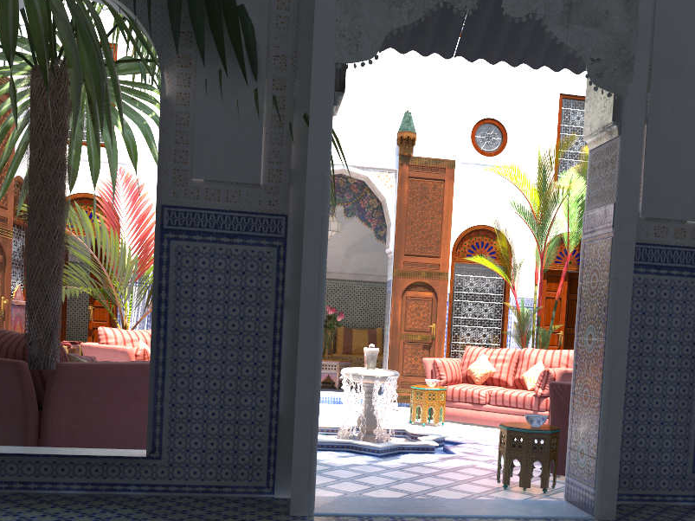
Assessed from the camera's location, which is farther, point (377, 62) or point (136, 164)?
point (377, 62)

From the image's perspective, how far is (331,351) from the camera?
8.52m

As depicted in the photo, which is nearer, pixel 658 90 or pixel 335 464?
pixel 658 90

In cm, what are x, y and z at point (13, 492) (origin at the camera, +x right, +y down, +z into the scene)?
(-125, 86, 280)

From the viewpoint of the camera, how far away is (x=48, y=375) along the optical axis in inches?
134

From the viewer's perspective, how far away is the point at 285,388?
117 inches

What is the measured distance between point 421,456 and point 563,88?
4.94 metres

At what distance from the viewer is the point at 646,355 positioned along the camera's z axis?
313 centimetres

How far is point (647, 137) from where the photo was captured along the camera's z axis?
3197mm

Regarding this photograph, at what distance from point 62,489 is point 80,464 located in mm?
114

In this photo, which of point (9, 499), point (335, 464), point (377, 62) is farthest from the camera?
point (377, 62)

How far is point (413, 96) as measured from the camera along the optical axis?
7902 millimetres

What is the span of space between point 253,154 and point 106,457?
4.20 ft

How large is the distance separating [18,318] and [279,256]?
4268 millimetres

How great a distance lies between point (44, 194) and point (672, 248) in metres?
2.61

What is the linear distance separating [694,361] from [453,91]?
5.27 m

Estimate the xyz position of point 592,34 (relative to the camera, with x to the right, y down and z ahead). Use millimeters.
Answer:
(905, -826, 2906)

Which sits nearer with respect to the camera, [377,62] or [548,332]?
[548,332]

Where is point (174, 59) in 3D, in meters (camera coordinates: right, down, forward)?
(-0.64, -0.74, 3.00)

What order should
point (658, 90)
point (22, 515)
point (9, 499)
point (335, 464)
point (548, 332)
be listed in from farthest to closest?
point (548, 332) → point (335, 464) → point (658, 90) → point (9, 499) → point (22, 515)

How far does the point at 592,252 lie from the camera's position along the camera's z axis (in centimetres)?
303

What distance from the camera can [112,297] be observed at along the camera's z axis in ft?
21.1

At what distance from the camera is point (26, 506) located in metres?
2.60
